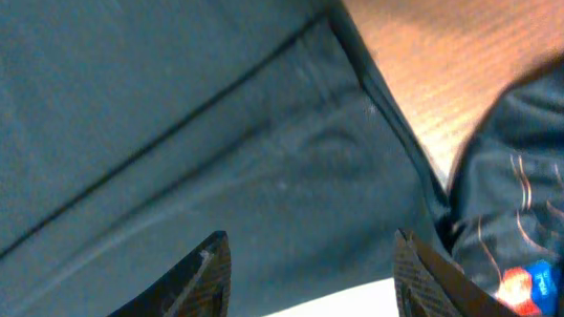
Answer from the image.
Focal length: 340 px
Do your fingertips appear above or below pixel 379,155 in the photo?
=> In the photo, the fingertips are below pixel 379,155.
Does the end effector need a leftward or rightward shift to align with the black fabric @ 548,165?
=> The answer is right.
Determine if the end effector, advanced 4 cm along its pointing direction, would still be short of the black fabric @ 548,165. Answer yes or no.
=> yes
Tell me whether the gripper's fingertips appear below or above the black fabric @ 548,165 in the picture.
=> In the picture, the gripper's fingertips are below the black fabric @ 548,165.
